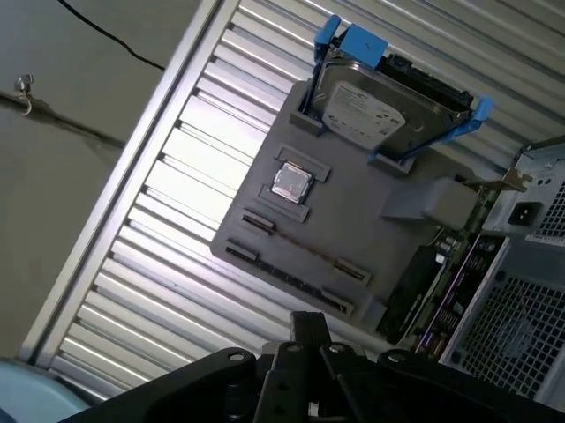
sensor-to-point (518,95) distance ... 0.374 m
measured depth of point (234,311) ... 0.374 m
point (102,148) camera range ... 1.138 m
